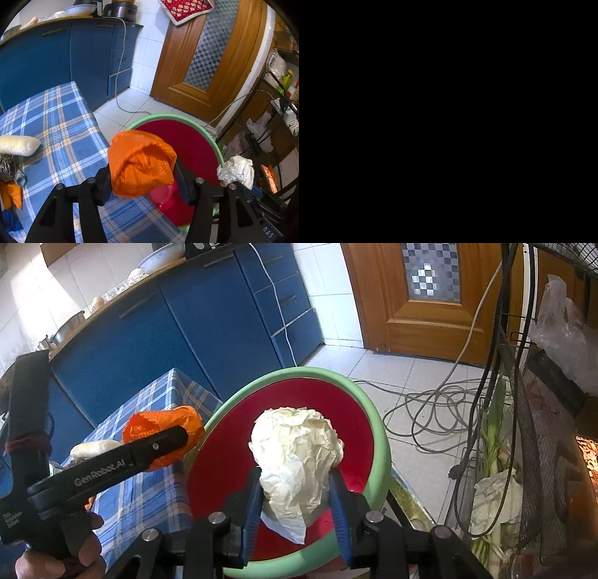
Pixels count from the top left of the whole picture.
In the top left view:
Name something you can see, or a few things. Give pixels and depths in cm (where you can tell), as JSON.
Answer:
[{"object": "crumpled orange glove", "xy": [142, 163], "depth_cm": 8.7}, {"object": "steel scourer", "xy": [7, 168]}, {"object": "wooden door", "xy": [206, 62], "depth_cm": 82.0}, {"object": "blue plaid table", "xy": [56, 120], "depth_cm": 16.9}, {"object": "pale foam roll", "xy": [18, 145]}]

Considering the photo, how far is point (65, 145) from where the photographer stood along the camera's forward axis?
0.14m

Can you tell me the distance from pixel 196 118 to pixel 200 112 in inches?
3.75

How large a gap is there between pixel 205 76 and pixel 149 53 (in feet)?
1.98

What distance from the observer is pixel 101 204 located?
6.2 centimetres

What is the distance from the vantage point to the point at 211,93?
3.240 feet

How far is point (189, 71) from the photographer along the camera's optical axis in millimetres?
938

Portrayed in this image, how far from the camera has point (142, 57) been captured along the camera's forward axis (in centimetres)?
106.1

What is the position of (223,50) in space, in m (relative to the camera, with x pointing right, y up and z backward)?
(0.674, 0.682, -0.677)

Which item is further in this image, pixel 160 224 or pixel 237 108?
pixel 237 108

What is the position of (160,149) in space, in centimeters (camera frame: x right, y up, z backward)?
(1.1, -1.7, -9.3)

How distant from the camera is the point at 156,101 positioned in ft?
4.21

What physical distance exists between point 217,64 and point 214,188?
1.12m

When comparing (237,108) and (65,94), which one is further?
(237,108)

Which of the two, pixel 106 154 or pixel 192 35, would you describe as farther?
pixel 192 35

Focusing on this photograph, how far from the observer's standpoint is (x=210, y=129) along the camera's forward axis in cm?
117.9

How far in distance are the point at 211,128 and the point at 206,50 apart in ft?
2.82

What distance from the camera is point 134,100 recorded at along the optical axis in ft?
3.98
